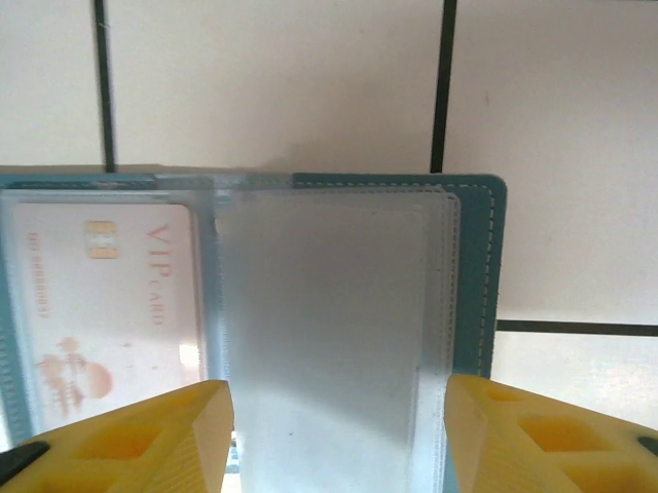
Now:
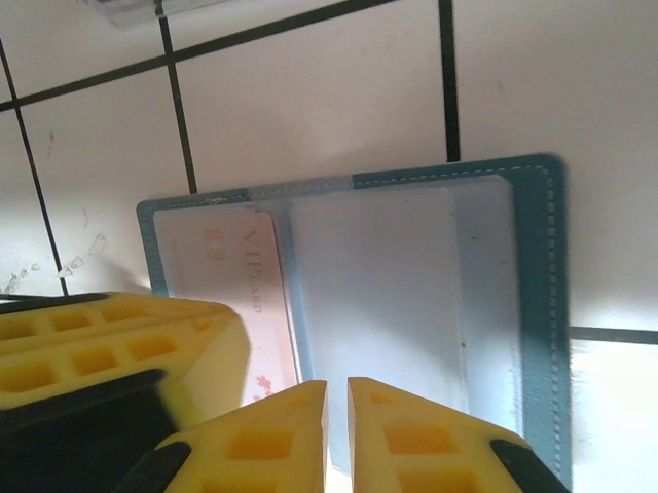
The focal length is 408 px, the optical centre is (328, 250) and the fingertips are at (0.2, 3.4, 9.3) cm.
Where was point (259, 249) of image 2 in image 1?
[169, 248]
